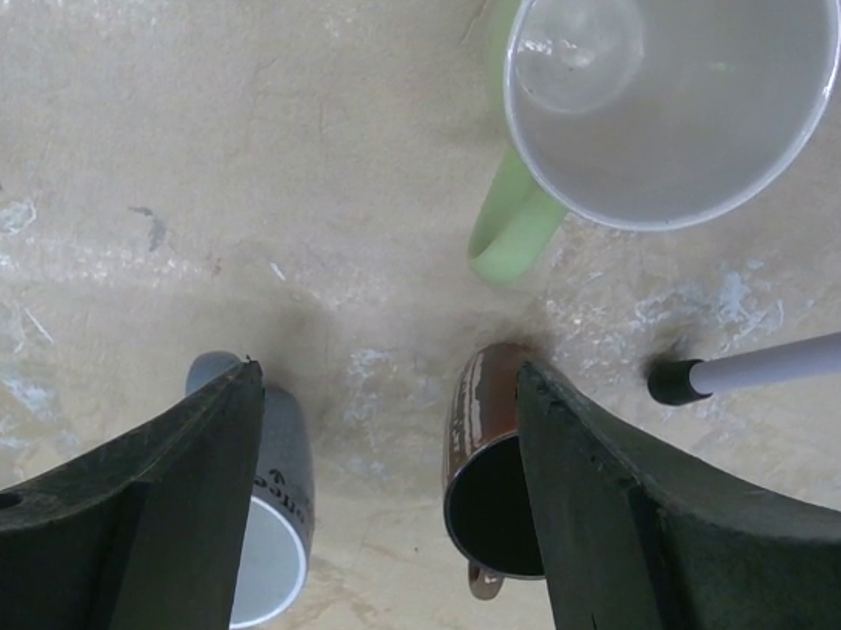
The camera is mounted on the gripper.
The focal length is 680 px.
<question>To make space for a caption beside the handle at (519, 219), away from the mug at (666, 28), should the image be padded on the right or left edge?</question>
<answer>left</answer>
<question>A graduated filter darkens the photo progressively toward its bottom edge. Which of the mug or the handle gets darkened more?</question>
<answer>the handle</answer>
<question>If detections are sorted by top-left-origin y in ascending order, which comes first, the mug or the handle?</question>
<answer>the mug</answer>
<question>In the picture, if the mug slid a little to the left, would the sideways gap between the mug and the handle widen?</question>
<answer>no</answer>
